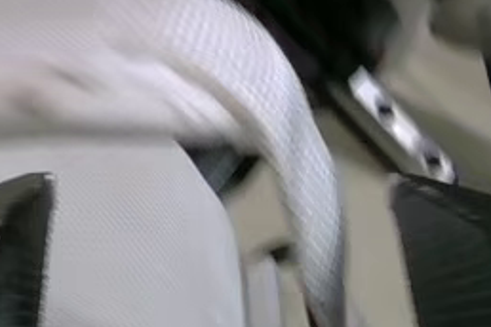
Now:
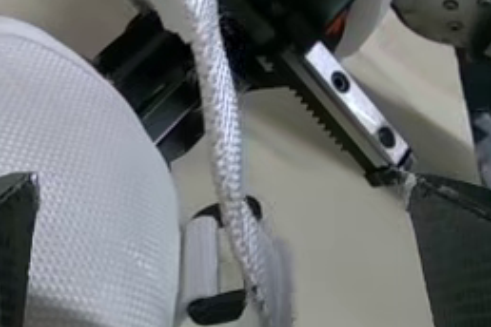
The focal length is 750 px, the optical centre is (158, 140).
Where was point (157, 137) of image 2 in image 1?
[217, 186]
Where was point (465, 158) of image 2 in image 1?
out of view
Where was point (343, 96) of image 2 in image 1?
[392, 128]
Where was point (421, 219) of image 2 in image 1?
on the gripper
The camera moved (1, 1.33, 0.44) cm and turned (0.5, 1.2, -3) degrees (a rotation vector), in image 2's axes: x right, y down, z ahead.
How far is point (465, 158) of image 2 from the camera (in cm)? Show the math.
Same point in image 1: out of view, so can't triangulate
Estimated depth ≈ 34.7 cm
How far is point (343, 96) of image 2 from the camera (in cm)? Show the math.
Same point in image 1: (392, 128)
Lens distortion: small
Corrected for the turn = (392, 128) rotated by (-0.5, -1.2, 3) degrees = (375, 146)
Shift in y = 146 - 96 = 50 px
Pixels from centre = 146 - 140 = 6 px
Depth = (focal length × move down - pixels from centre × move ahead) / shift = (750 × 1.33 - 6 × 0.44) / 50 = (997.5 - 2.64) / 50 = 994.86 / 50 = 19.9 cm
